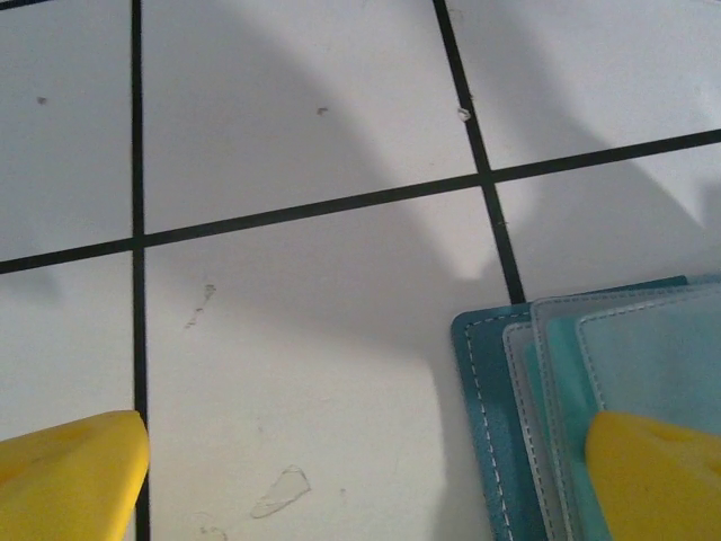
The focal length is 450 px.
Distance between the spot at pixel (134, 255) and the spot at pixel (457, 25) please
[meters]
About 0.119 m
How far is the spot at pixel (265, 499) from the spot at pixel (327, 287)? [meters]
About 0.054 m
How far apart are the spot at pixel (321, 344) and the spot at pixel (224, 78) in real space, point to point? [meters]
About 0.090 m
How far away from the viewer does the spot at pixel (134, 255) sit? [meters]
About 0.126 m
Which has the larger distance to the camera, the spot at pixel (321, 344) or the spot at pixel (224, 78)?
The spot at pixel (224, 78)
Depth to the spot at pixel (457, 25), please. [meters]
About 0.136 m
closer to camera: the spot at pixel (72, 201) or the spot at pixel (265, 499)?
The spot at pixel (265, 499)
